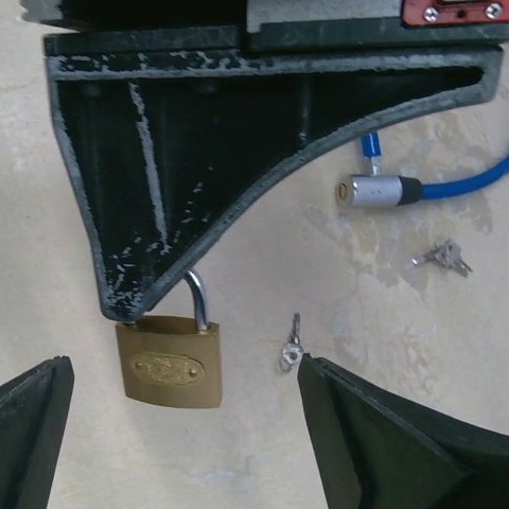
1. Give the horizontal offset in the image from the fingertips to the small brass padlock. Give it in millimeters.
5 left
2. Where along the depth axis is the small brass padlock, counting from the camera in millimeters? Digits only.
159
